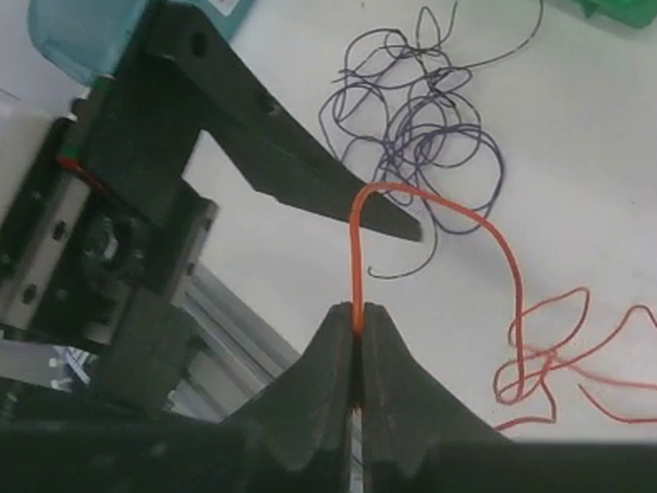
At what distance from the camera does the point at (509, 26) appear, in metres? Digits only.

0.49

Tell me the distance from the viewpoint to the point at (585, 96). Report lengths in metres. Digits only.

0.45

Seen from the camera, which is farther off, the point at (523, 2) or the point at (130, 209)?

point at (523, 2)

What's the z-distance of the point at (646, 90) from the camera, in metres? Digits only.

0.43

